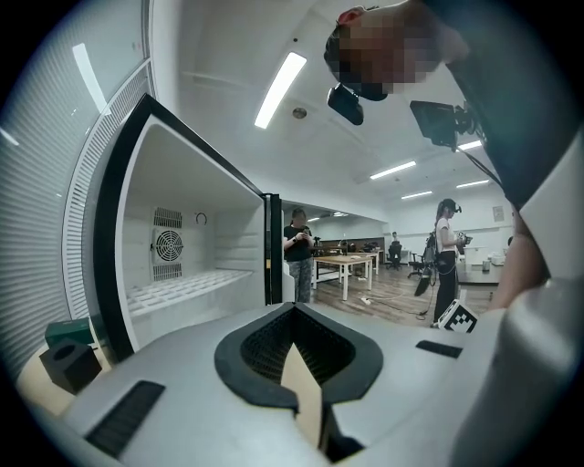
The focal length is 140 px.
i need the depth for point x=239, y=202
Roughly 0.412 meters from the viewpoint.
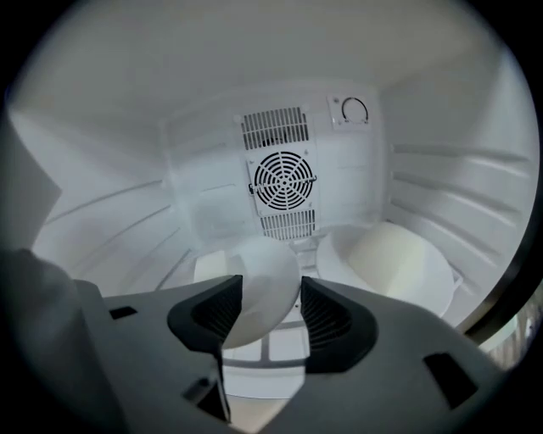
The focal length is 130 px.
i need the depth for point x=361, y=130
Roughly 0.140 meters from the viewpoint.
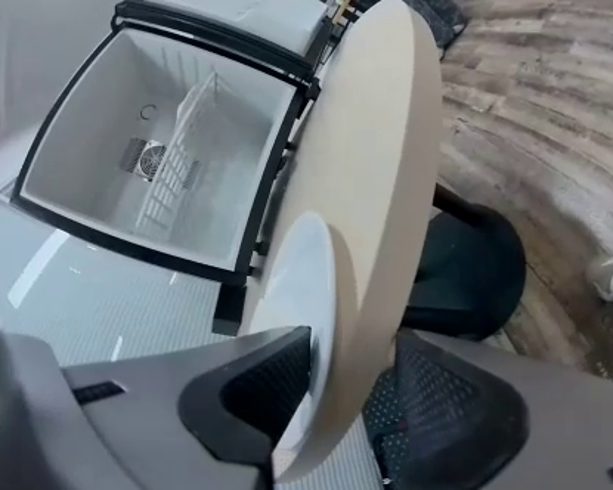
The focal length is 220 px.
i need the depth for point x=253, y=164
Roughly 0.587 meters from the viewpoint.
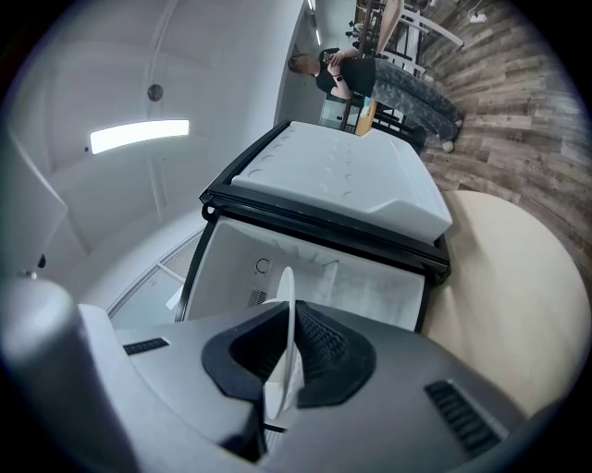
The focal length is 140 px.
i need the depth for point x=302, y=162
Roughly 0.280 meters from the viewpoint.
